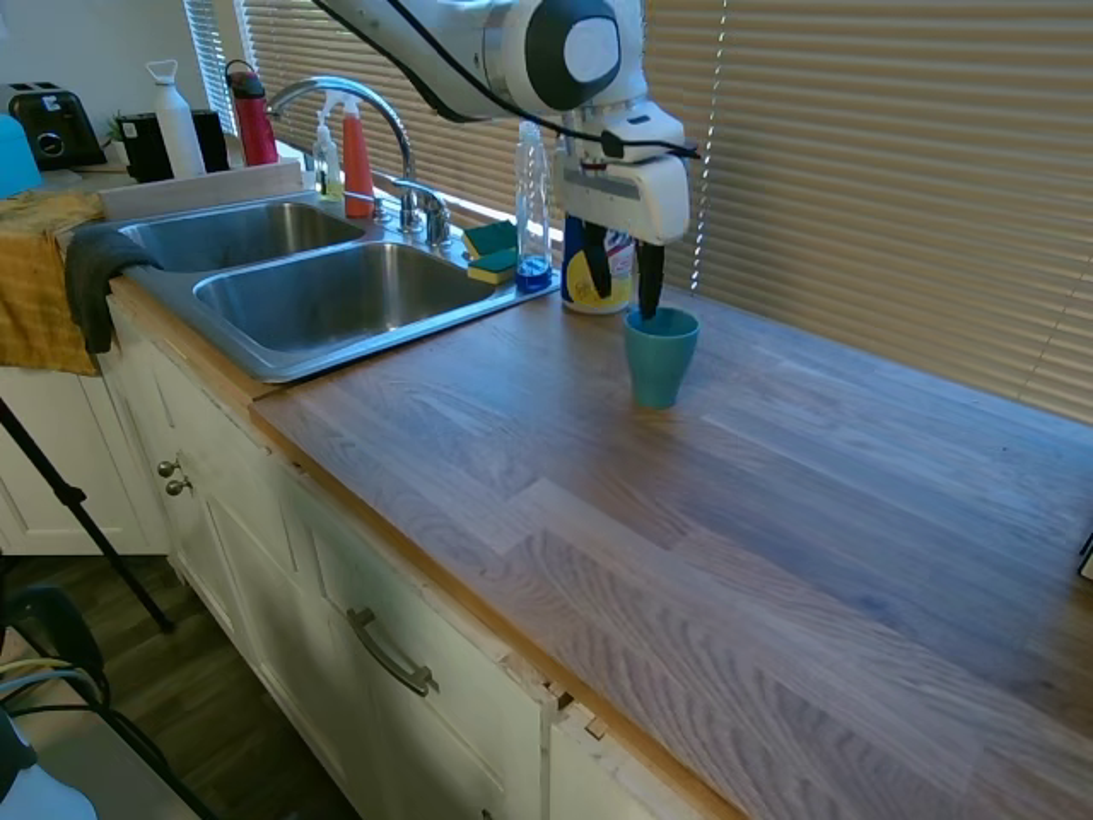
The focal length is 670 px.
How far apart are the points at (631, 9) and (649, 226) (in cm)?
18.1
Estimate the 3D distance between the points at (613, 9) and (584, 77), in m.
0.062
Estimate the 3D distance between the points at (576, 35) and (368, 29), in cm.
16.4
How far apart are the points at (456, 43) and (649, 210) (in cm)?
21.6
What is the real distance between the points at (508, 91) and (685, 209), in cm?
19.0
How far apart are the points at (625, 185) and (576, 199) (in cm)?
10.1
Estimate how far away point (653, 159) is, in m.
0.600
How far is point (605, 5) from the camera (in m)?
0.535
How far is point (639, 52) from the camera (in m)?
0.602
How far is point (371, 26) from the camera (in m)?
0.524
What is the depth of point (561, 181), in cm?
74.6
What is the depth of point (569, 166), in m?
0.721
